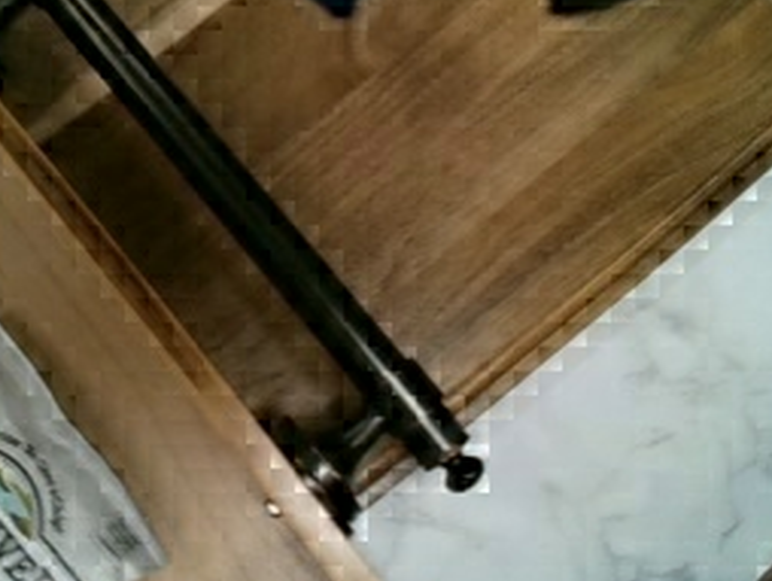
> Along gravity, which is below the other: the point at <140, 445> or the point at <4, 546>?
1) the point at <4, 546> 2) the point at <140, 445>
2
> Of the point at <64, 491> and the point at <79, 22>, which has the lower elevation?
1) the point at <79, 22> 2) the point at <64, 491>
2
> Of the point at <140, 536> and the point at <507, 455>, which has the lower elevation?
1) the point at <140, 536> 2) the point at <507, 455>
2
